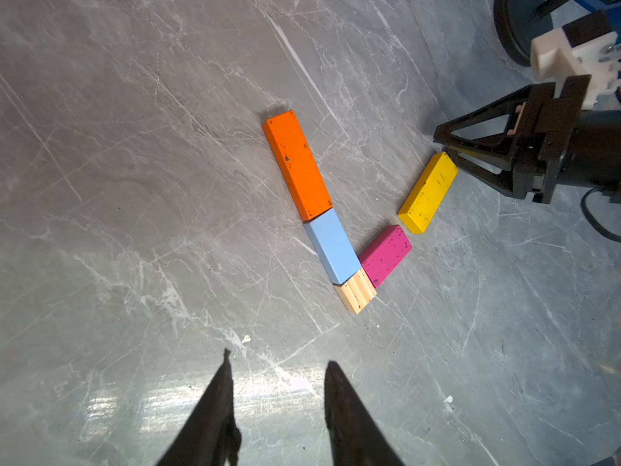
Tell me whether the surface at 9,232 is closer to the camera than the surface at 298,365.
yes
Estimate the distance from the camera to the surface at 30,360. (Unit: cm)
14.9
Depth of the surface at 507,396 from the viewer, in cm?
35.9
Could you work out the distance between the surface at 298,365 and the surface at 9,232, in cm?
23.0
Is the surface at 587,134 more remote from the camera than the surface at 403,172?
no
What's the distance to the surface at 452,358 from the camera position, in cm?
32.1
